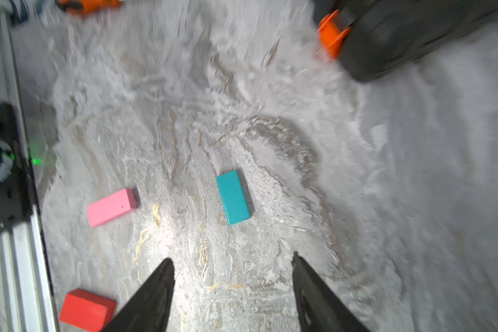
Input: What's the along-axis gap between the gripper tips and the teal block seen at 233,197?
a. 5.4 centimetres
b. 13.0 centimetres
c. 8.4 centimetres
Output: b. 13.0 centimetres
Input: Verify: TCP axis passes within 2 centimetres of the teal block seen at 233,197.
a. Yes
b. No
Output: b. No
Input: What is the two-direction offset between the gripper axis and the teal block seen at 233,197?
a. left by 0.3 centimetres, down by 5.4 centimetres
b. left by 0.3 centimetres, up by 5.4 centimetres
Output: a. left by 0.3 centimetres, down by 5.4 centimetres
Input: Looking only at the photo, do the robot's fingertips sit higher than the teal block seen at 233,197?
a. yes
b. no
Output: b. no
